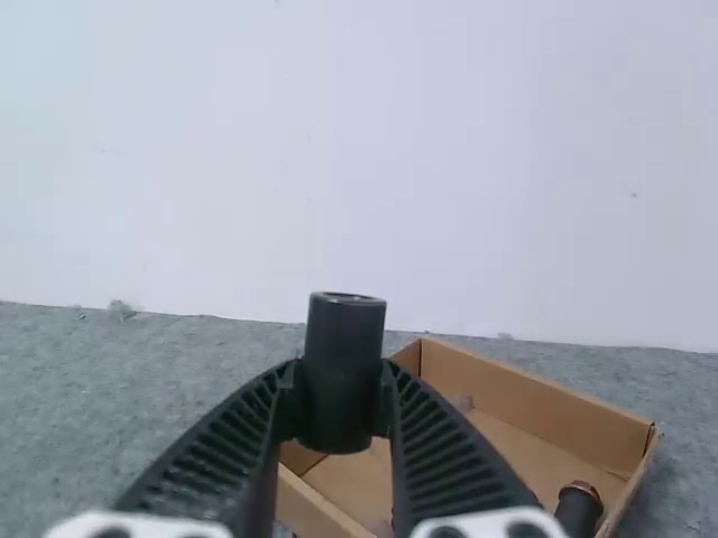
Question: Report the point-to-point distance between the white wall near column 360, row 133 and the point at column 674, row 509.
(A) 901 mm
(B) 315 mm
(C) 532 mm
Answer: (B) 315 mm

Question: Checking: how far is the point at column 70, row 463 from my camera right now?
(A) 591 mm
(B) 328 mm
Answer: (B) 328 mm

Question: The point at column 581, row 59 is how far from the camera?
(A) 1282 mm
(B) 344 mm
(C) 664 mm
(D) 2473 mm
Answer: (B) 344 mm

